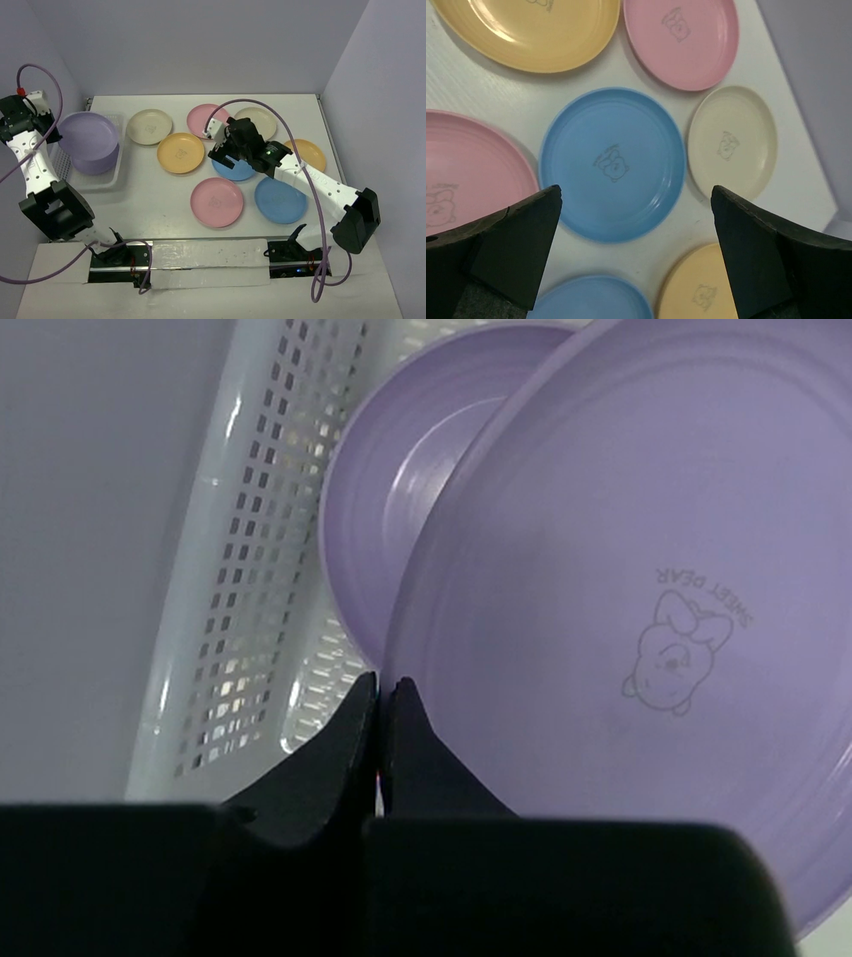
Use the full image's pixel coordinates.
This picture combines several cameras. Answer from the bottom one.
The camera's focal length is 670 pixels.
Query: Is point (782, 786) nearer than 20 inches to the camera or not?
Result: yes
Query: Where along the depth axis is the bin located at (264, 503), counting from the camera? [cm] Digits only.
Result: 28.1
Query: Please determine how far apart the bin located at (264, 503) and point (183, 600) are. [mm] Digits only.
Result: 58
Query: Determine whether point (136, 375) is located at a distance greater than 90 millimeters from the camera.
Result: yes
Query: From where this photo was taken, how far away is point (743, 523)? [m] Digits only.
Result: 0.172
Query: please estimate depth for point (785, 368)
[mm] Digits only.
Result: 154
